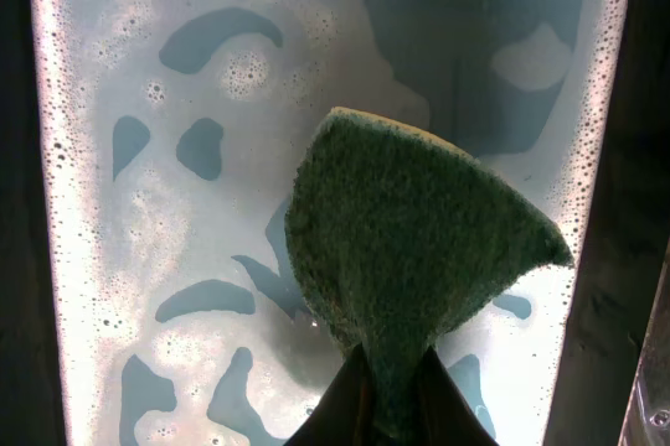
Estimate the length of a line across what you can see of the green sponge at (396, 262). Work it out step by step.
Real size ≈ 4.8 cm
Opposite edges: (297, 172), (461, 322)
Size in the image = √((461 − 297)² + (322 − 172)²) = 222 px
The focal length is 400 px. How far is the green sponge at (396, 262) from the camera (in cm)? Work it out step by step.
Distance from the camera = focal length × real size ÷ size in the image = 400 × 4.8 ÷ 222 = 8.6 cm
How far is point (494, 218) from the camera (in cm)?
8.4
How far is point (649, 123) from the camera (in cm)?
11.4
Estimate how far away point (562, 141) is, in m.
0.126
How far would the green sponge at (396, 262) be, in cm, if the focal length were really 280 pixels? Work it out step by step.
Distance from the camera = focal length × real size ÷ size in the image = 280 × 4.8 ÷ 222 = 6.1 cm
